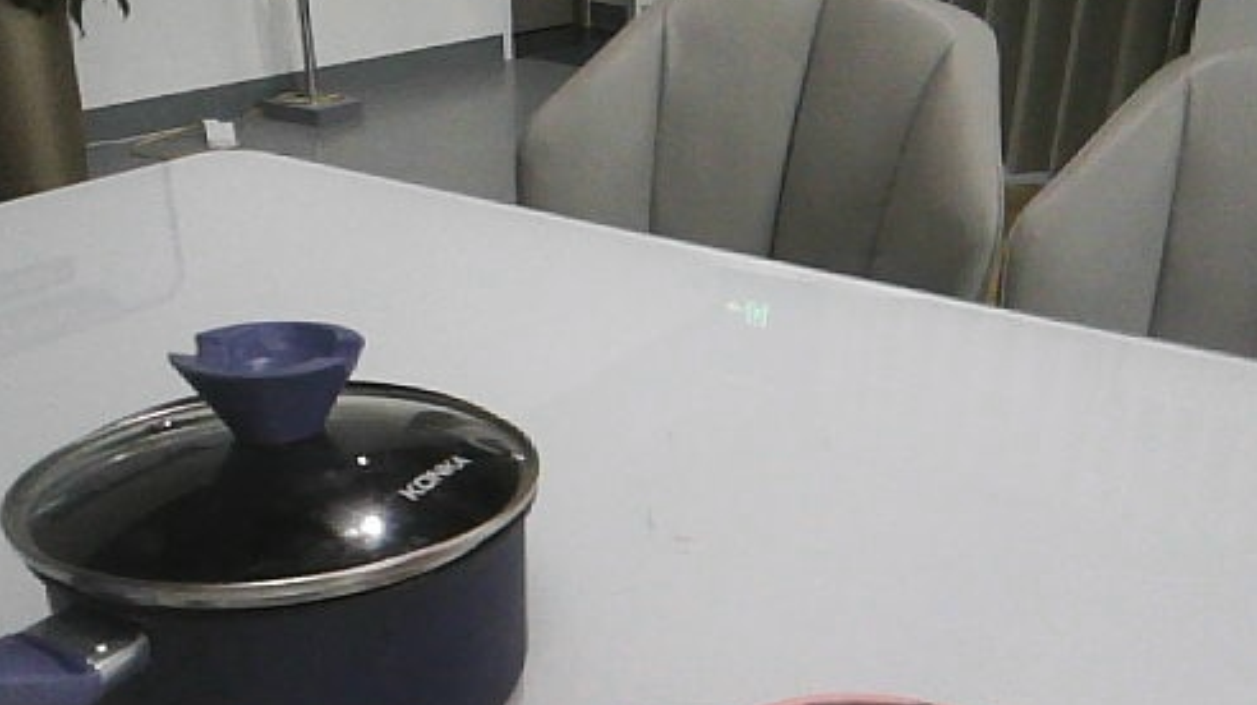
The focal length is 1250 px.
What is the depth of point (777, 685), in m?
0.498
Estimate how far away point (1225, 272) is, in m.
1.091
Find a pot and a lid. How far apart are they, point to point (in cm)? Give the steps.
Pot: pixel (279, 558), depth ≈ 38.2 cm
Lid: pixel (279, 504), depth ≈ 40.1 cm
Difference across the image ≈ 1.7 cm
Depth difference = 40.1 − 38.2 = 1.9 cm
Straight-line distance = √(difference across the image² + depth difference²) = √(1.7² + 1.9²) = 2.5 cm
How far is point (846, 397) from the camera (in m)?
0.749
